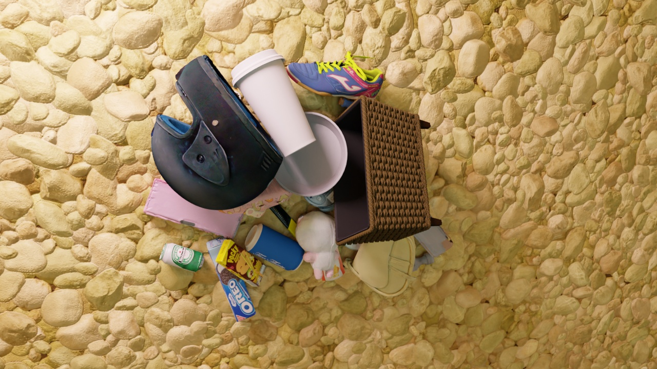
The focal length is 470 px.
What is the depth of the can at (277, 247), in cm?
122.5
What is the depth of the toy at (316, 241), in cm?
122.8
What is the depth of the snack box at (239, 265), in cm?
118.7
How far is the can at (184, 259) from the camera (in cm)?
118.0
